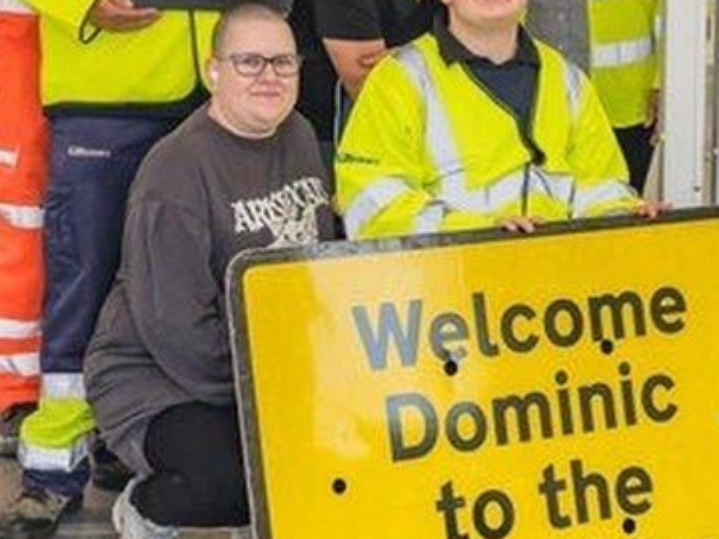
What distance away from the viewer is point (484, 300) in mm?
2934

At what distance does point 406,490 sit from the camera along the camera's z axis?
2.83 m

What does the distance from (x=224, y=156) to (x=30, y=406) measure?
1.13 meters

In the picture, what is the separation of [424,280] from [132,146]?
830mm

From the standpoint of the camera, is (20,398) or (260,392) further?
(20,398)

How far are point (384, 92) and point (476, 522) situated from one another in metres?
0.72

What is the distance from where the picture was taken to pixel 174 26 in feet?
11.3

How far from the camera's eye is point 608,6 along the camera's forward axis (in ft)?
12.1

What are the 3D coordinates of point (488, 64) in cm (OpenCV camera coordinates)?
(21, -34, 314)

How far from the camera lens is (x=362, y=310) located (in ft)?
9.32

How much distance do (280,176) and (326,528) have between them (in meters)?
0.67

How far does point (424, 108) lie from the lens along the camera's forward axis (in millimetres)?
3109

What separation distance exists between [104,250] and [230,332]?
804 millimetres

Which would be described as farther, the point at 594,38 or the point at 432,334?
the point at 594,38

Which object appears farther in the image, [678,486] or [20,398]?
[20,398]

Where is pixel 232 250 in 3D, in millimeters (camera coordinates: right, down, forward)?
(-203, -31, 3089)

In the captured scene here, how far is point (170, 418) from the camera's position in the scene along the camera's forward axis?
3066mm

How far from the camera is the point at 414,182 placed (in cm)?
310

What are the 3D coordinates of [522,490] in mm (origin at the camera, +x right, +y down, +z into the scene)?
(245, 332, 2906)

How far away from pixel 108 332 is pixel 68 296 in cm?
39

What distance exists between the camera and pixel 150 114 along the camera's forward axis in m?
3.49
